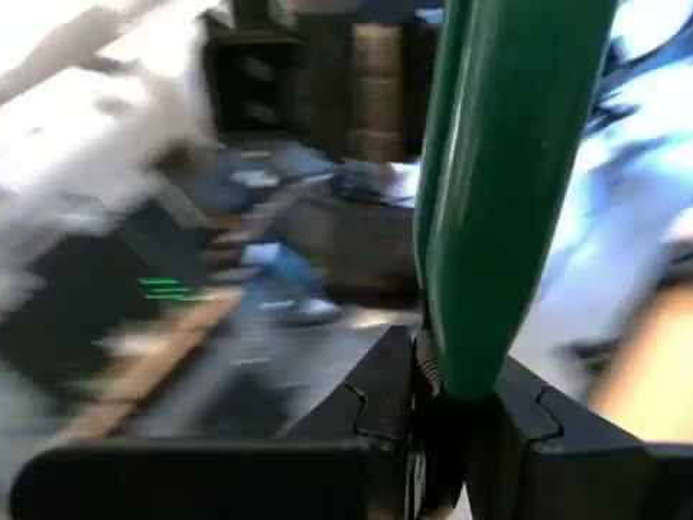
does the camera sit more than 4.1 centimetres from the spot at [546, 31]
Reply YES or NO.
YES.
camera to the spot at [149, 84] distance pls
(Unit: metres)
3.517 metres.
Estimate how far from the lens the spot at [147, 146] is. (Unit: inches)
137.1 inches.
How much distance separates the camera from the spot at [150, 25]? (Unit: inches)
139.7 inches.
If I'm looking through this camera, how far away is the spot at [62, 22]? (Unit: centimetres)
333.4 centimetres.
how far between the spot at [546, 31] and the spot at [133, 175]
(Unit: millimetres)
3752 millimetres.
